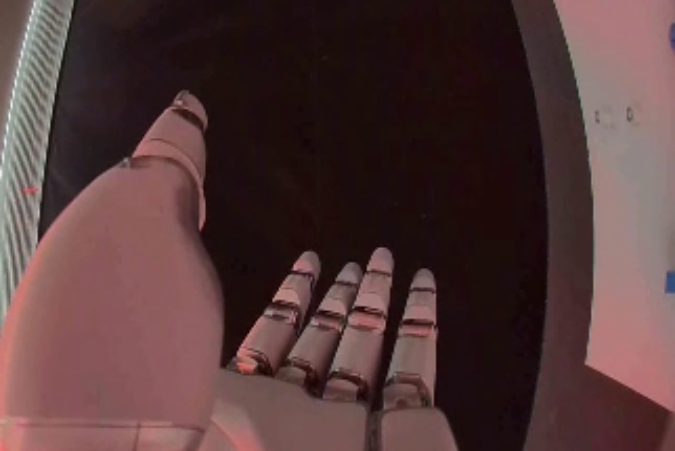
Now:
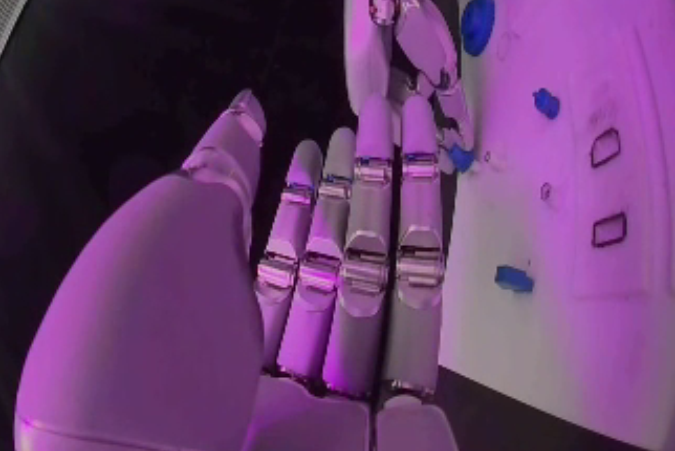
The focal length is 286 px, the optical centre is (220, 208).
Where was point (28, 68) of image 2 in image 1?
[74, 163]
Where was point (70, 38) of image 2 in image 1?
[105, 118]
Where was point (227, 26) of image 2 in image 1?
[257, 37]
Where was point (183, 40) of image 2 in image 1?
[217, 73]
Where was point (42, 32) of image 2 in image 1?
[78, 123]
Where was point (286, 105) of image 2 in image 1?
[346, 96]
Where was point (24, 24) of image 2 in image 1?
[59, 121]
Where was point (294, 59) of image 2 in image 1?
[339, 41]
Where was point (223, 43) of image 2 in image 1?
[258, 57]
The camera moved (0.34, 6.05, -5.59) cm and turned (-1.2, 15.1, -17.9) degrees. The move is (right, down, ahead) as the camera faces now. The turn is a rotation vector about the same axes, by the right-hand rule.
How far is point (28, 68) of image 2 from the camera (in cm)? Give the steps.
Match in image 1: (74, 163)
Lens distortion: too large to triangulate
Estimated depth: about 86.3 cm
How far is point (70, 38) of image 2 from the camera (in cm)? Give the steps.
Match in image 1: (105, 118)
Lens distortion: too large to triangulate
Estimated depth: about 83.7 cm
